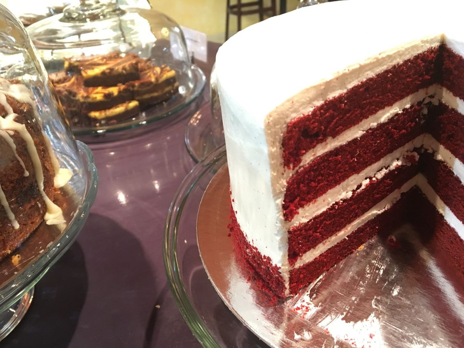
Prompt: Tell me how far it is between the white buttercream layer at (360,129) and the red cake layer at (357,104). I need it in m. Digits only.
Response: 0.016

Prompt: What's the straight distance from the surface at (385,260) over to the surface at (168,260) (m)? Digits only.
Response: 0.132

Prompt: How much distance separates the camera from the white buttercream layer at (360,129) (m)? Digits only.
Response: 0.312

